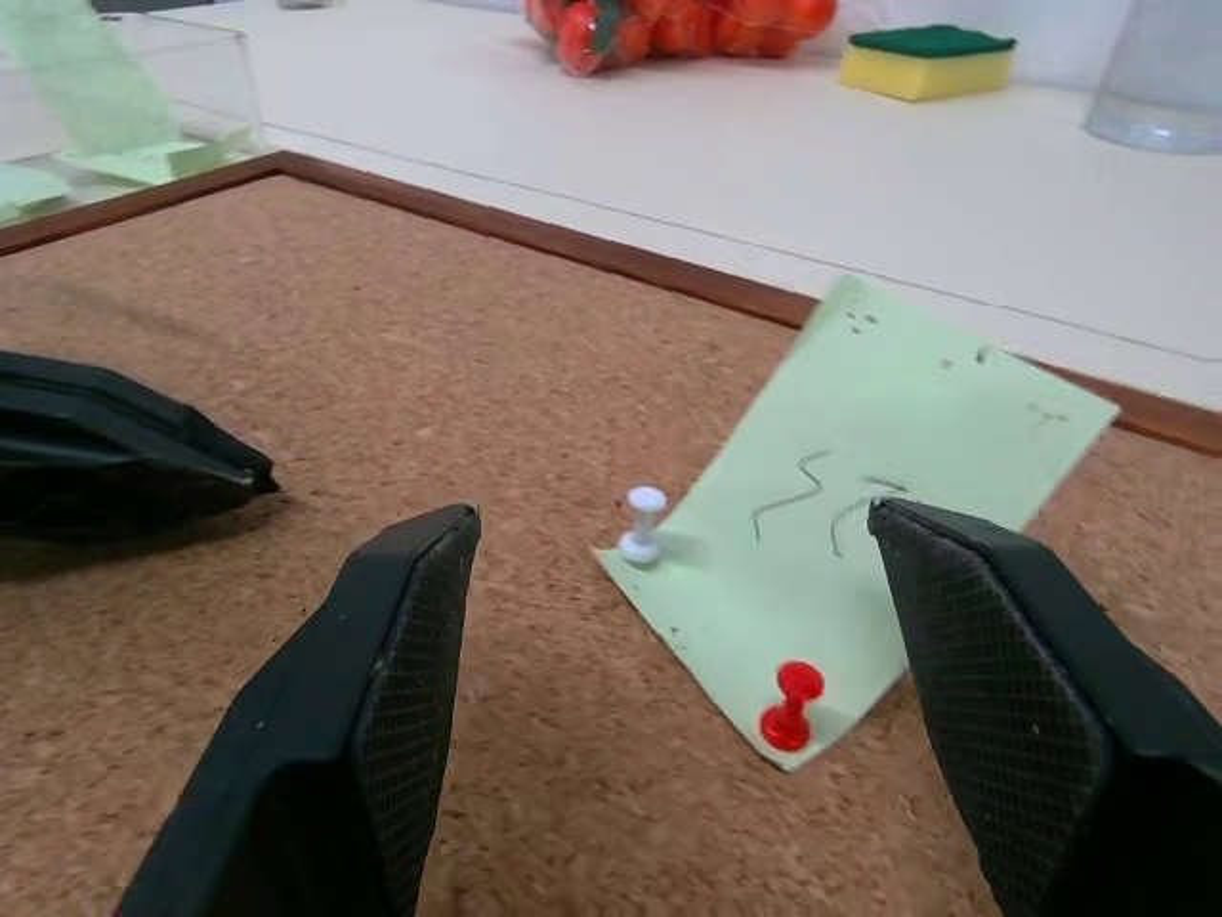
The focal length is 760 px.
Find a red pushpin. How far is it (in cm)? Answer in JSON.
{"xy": [791, 707], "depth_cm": 10.8}
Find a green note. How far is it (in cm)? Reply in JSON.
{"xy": [896, 480], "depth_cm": 12.4}
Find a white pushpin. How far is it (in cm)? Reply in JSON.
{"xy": [646, 522], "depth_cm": 13.3}
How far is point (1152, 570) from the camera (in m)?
0.140
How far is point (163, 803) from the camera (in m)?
0.100
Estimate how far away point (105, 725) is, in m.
0.109
